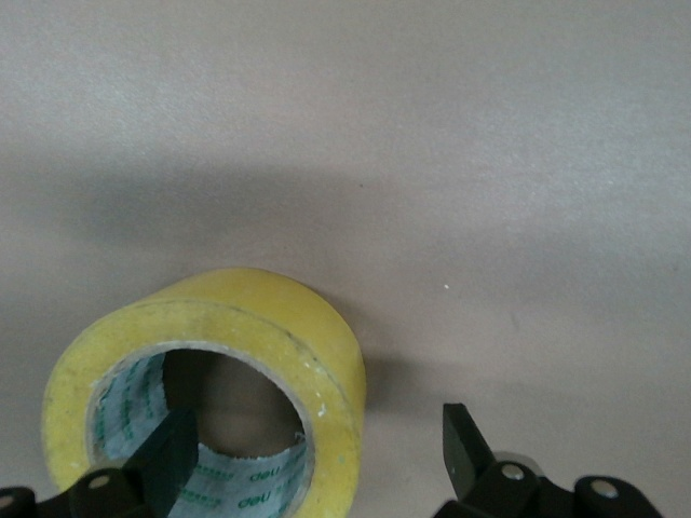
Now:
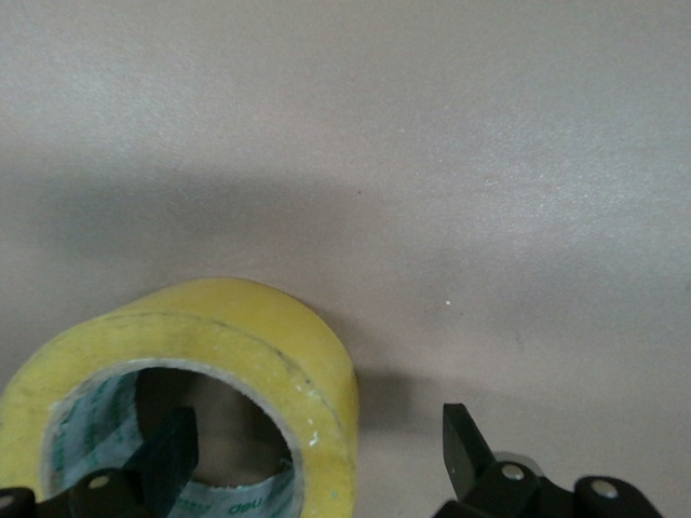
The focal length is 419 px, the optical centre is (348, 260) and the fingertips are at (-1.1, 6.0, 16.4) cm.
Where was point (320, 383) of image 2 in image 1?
[326, 360]
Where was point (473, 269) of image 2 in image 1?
[469, 254]
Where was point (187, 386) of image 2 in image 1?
[209, 365]
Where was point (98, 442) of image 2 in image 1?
[132, 417]
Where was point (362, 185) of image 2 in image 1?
[363, 178]
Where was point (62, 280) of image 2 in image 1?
[94, 272]
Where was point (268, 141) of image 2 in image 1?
[275, 141]
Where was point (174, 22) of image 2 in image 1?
[186, 32]
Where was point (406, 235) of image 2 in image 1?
[406, 225]
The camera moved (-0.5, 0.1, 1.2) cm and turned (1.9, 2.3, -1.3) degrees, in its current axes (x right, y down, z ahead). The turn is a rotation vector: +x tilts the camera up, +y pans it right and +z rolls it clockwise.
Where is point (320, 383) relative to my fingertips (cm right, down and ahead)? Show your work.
In image 1: (326, 360)
Lens distortion: small
Without the rotation = (326, 360) rotated by (-1.9, -2.3, 1.3) degrees = (306, 374)
Parallax in x = 306 − 320 = -14 px
Pixels from centre = 306 − 348 = -42 px
Depth = (focal length × move right − pixels from centre × move ahead) ÷ parallax = (419 × (-0.5) − (-42) × 1.2) ÷ (-14) = (-209.5 − (-50.4)) ÷ (-14) = -159.1 ÷ (-14) = 11.4 cm
Right of the camera = (x − centre x) × depth ÷ focal length = (320 − 348) × 11.4 ÷ 419 = -0.8 cm
Down from the camera = (y − centre y) × depth ÷ focal length = (383 − 260) × 11.4 ÷ 419 = 3.3 cm
Offset = (right, down, depth) − fingertips = (-0.8, 3.3, 11.4) − (-1.1, 6.0, 16.4) = (0.3, -2.7, -5.0) cm
Between the fingers? no
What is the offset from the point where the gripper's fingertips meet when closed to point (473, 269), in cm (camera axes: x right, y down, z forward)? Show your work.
In image 1: (469, 254)
Lens distortion: small
Without the rotation = (469, 254) rotated by (-1.9, -2.3, 1.3) degrees = (451, 270)
Parallax in x = 451 − 473 = -22 px
Pixels from centre = 451 − 348 = 103 px
Depth = (focal length × move right − pixels from centre × move ahead) ÷ parallax = (419 × (-0.5) − 103 × 1.2) ÷ (-22) = (-209.5 − 123.6) ÷ (-22) = -333.1 ÷ (-22) = 15.1 cm
Right of the camera = (x − centre x) × depth ÷ focal length = (473 − 348) × 15.1 ÷ 419 = 4.5 cm
Down from the camera = (y − centre y) × depth ÷ focal length = (269 − 260) × 15.1 ÷ 419 = 0.3 cm
Offset = (right, down, depth) − fingertips = (4.5, 0.3, 15.1) − (-1.1, 6.0, 16.4) = (5.6, -5.7, -1.3) cm
Between the fingers? no
